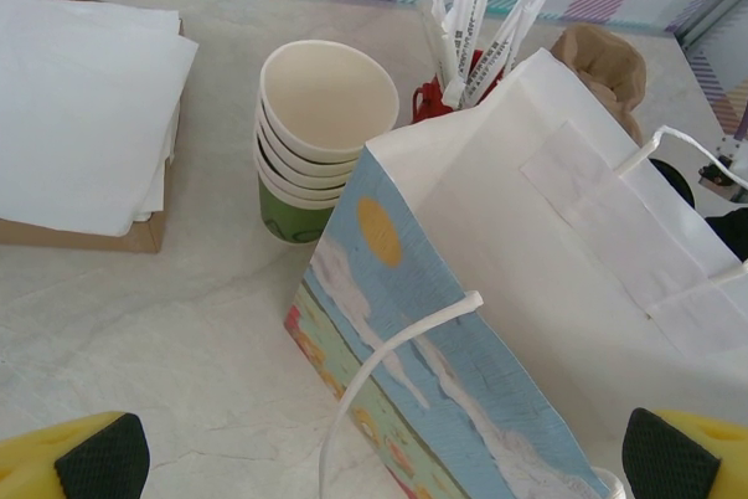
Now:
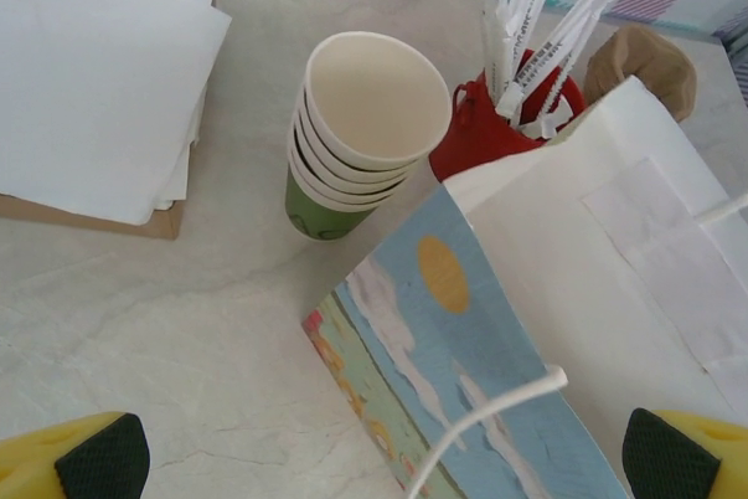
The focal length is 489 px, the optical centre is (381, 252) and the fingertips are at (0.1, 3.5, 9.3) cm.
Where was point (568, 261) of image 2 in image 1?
[517, 229]
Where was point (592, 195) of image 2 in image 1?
[527, 164]
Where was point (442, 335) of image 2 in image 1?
[388, 292]
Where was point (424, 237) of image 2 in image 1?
[361, 200]
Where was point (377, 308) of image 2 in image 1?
[337, 283]
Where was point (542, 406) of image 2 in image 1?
[471, 335]
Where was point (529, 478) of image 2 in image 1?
[478, 416]
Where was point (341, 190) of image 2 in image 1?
[307, 187]
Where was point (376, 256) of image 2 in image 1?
[329, 230]
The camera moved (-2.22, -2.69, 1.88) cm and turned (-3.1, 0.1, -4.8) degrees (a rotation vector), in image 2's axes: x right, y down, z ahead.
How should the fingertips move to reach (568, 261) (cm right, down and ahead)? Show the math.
Same point in image 1: (517, 229)
Lens distortion: small
Without the rotation = (517, 229) rotated by (3.1, -0.1, 4.8) degrees = (519, 214)
Disparity in x = 519 - 568 = -49 px
Pixels from centre = 519 - 381 = 138 px
Depth = (focal length · move right - pixels from centre · move ahead) / disparity = (489 · (-2.22) - 138 · 1.88) / (-49) = (-1085.58 - 259.44) / (-49) = -1345.02 / (-49) = 27.4 cm
Right of the camera = (x - centre x) · depth / focal length = (568 - 381) · 27.4 / 489 = 10.5 cm
Down from the camera = (y - centre y) · depth / focal length = (261 - 252) · 27.4 / 489 = 0.5 cm
Offset = (right, down, depth) - fingertips = (10.5, 0.5, 27.4) - (0.1, 3.5, 9.3) = (10.4, -3.0, 18.1) cm
Is that point where the fingertips would close? no
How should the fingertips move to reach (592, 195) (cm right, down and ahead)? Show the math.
Same point in image 1: (527, 164)
Lens distortion: small
Without the rotation = (527, 164) rotated by (3.1, -0.1, 4.8) degrees = (536, 149)
Disparity in x = 536 - 592 = -56 px
Pixels from centre = 536 - 381 = 155 px
Depth = (focal length · move right - pixels from centre · move ahead) / disparity = (489 · (-2.22) - 155 · 1.88) / (-56) = (-1085.58 - 291.4) / (-56) = -1376.98 / (-56) = 24.6 cm
Right of the camera = (x - centre x) · depth / focal length = (592 - 381) · 24.6 / 489 = 10.6 cm
Down from the camera = (y - centre y) · depth / focal length = (195 - 252) · 24.6 / 489 = -2.9 cm
Offset = (right, down, depth) - fingertips = (10.6, -2.9, 24.6) - (0.1, 3.5, 9.3) = (10.5, -6.4, 15.3) cm
Is that point where the fingertips would close? no
